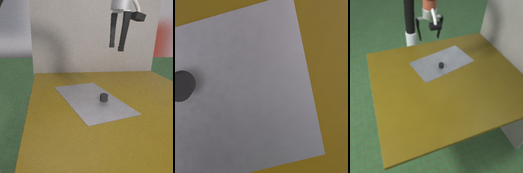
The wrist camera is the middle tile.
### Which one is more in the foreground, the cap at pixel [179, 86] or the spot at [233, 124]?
cap at pixel [179, 86]

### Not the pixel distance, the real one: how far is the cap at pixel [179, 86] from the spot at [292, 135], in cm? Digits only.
17.0

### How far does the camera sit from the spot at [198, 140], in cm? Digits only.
35.4

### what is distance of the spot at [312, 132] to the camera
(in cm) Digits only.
36.6

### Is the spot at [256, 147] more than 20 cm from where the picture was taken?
yes

